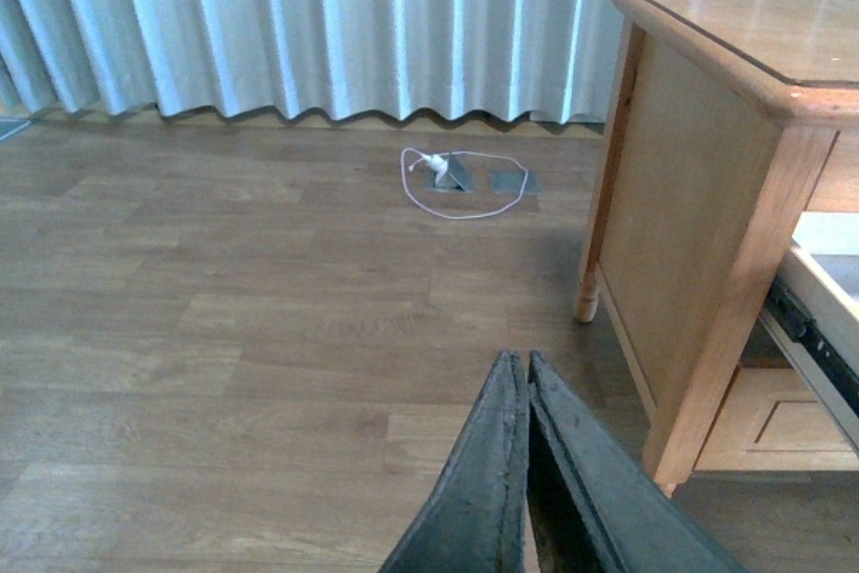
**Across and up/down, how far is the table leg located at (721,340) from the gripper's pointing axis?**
right by 21.3 centimetres, down by 23.1 centimetres

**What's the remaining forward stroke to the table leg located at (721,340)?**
30.3 centimetres

